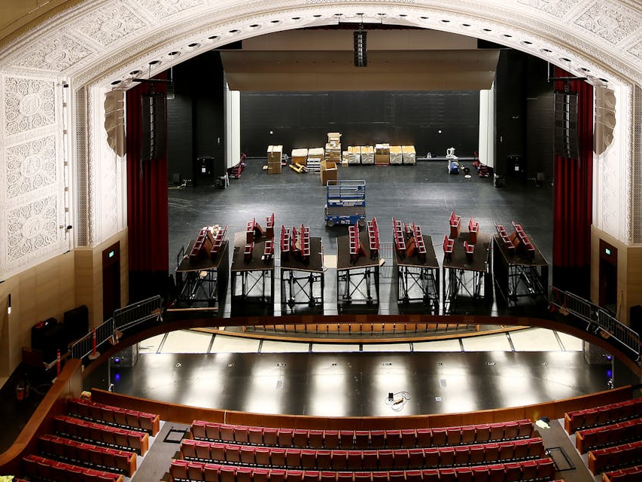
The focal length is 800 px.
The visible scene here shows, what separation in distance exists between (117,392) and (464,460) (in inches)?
320

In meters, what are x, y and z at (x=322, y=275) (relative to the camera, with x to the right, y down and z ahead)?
(0.04, 0.78, 18.44)

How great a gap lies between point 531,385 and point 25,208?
11758 millimetres

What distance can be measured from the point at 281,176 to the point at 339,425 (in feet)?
55.2

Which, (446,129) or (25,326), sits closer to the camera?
(25,326)

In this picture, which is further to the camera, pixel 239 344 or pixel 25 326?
pixel 239 344

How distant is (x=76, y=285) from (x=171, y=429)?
408 cm

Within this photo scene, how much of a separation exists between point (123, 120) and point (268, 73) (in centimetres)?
744

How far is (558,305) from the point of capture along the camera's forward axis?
1864cm

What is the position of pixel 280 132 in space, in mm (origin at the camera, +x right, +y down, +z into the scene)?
(-1764, -4731, 35217)

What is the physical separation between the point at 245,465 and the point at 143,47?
9.22 metres

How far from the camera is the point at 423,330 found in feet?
71.0

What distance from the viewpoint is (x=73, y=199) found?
18.2 meters

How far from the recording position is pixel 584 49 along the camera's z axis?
1726 cm

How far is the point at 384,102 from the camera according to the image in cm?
3478

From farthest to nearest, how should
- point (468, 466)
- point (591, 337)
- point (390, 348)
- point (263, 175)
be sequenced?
1. point (263, 175)
2. point (390, 348)
3. point (591, 337)
4. point (468, 466)

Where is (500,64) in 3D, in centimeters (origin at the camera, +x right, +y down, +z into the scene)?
(671, -658, 2954)

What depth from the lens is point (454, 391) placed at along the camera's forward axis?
719 inches

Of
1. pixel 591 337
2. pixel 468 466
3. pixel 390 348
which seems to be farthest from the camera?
pixel 390 348

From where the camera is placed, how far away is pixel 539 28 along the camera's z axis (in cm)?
1718

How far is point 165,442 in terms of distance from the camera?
16387 millimetres

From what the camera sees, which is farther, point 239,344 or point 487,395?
point 239,344

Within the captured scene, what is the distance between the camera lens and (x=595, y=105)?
19725 millimetres
